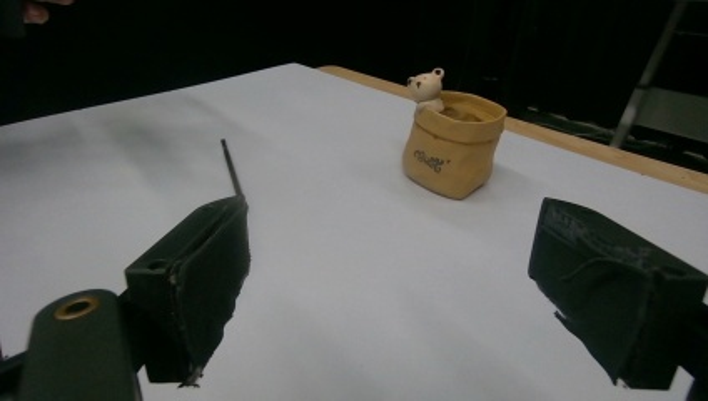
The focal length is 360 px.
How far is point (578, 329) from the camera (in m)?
0.074
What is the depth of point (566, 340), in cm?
21.5
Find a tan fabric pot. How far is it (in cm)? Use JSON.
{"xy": [453, 137], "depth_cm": 30.3}
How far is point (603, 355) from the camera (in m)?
0.068
